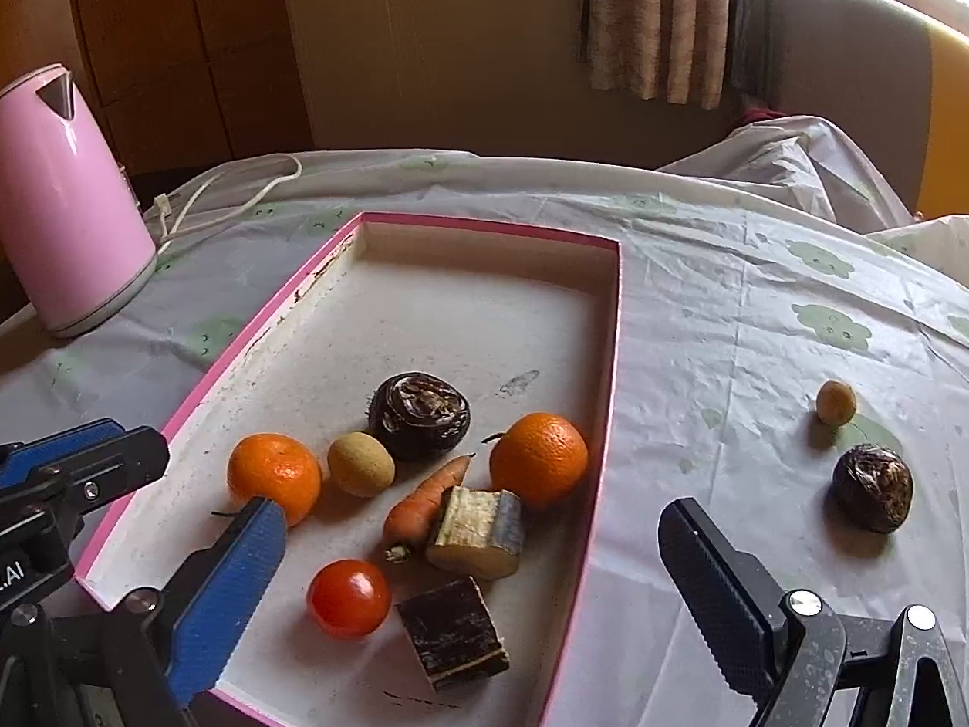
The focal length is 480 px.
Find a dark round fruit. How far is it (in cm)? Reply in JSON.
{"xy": [417, 416], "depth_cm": 19.7}
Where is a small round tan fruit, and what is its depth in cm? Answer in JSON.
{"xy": [361, 464], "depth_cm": 18.4}
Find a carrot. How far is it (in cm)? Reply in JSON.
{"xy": [408, 524], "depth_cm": 16.6}
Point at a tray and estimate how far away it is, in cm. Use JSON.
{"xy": [511, 311], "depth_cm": 28.2}
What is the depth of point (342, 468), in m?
0.184
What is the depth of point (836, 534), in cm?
16.1
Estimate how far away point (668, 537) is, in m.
0.101
